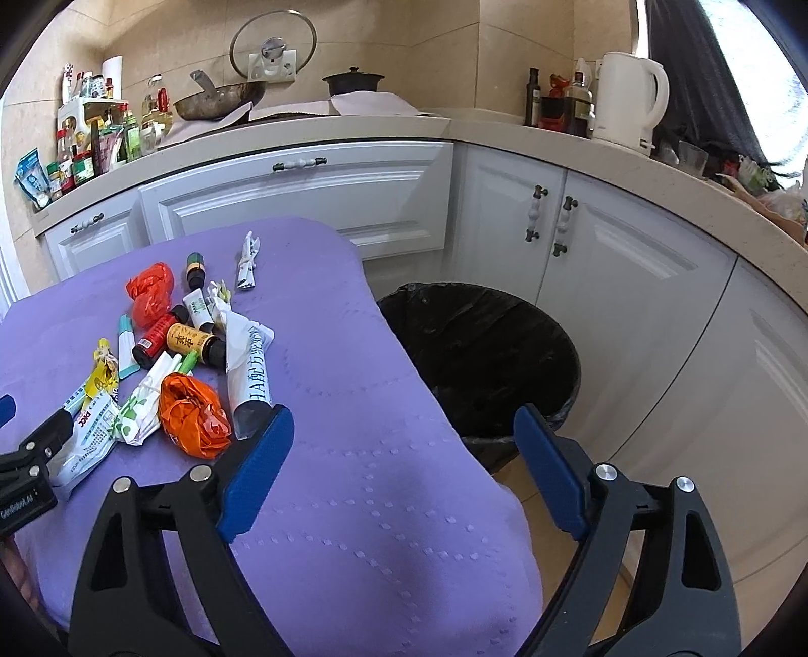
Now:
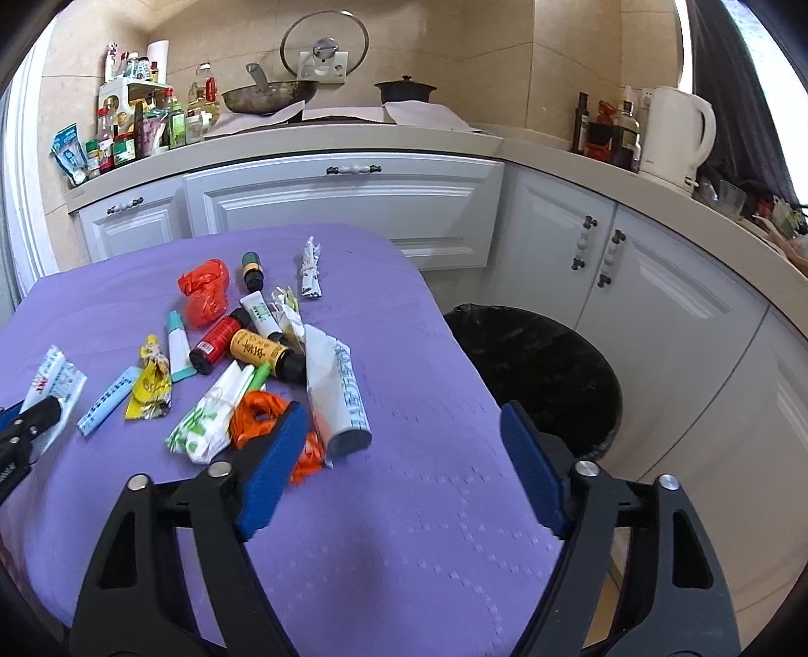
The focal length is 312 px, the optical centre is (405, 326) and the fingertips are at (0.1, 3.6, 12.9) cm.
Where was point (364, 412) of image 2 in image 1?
[266, 386]
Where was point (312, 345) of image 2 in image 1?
[231, 330]
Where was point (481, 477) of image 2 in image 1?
[389, 450]
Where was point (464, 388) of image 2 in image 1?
[382, 362]
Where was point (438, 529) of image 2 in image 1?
[344, 505]
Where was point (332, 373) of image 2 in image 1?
[245, 353]
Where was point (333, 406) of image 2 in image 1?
[239, 383]
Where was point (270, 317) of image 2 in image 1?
[205, 310]
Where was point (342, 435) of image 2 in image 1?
[240, 408]
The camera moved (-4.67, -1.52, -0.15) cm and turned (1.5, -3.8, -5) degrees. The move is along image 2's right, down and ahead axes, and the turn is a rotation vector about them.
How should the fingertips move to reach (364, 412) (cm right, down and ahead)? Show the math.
Same point in image 1: (266, 386)
Lens distortion: too large to triangulate
Depth: about 16.4 cm
Right of the camera: about -2.2 cm
Down from the camera: about 4.7 cm
From the fingertips = (right, down, depth) - fingertips = (-2.2, 4.7, 16.4) - (0.1, 3.6, 12.9) = (-2.3, 1.1, 3.5) cm
Between the fingers? no
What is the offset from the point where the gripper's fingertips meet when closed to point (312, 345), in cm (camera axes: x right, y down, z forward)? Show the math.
Same point in image 1: (231, 330)
Lens distortion: too large to triangulate
Depth: about 20.7 cm
Right of the camera: about -6.4 cm
Down from the camera: about 1.3 cm
From the fingertips = (right, down, depth) - fingertips = (-6.4, 1.3, 20.7) - (0.1, 3.6, 12.9) = (-6.5, -2.3, 7.8) cm
Between the fingers? no
